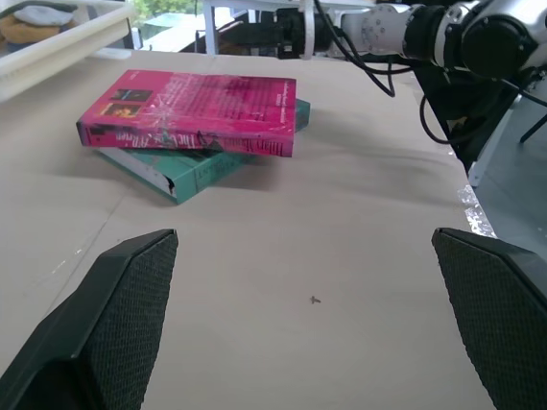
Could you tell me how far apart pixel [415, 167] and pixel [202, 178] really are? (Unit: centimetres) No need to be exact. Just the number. 24
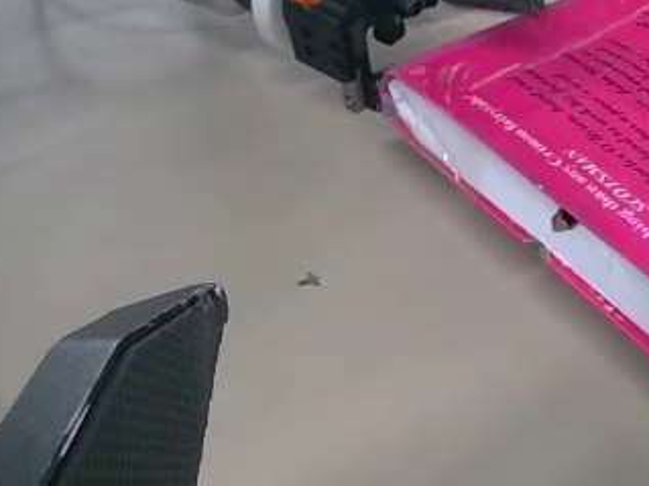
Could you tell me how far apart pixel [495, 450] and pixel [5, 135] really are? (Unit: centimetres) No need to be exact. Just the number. 24
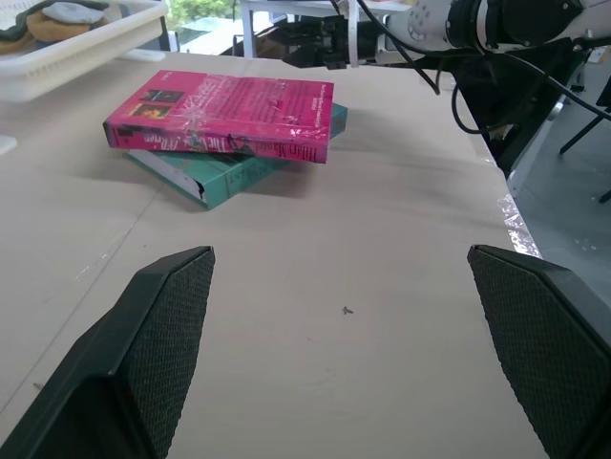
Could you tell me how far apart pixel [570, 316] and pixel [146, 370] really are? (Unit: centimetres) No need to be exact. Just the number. 7
